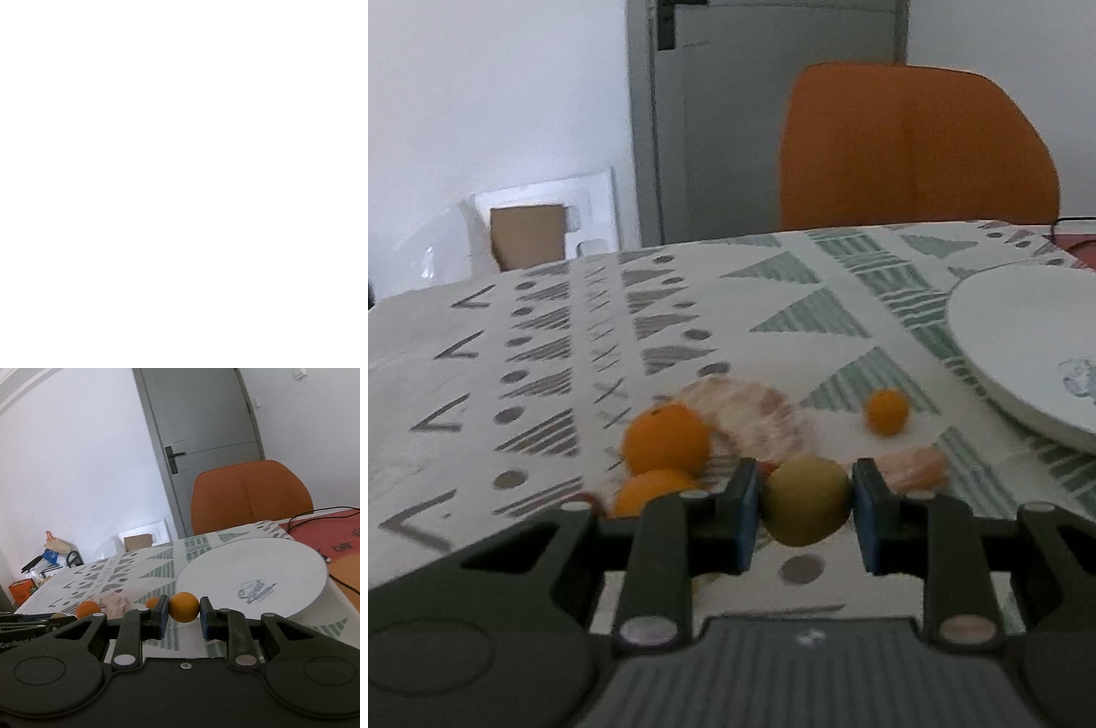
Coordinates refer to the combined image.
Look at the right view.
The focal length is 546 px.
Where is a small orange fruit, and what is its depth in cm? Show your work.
Position in the image: (887, 411)
Opposite edges: (887, 389), (887, 437)
Size in the image = 437 - 389 = 48 px
True size ≈ 2.6 cm
Depth = focal length · true size / size in the image = 546 · 2.6 / 48 = 29.6 cm
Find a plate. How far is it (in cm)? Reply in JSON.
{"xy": [1021, 323], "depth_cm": 36.4}
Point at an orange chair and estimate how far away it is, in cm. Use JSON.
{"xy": [914, 147], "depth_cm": 81.4}
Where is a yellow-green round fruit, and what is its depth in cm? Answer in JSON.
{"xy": [806, 500], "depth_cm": 13.3}
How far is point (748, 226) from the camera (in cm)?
178.4
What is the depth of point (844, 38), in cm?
155.3
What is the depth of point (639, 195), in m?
1.606
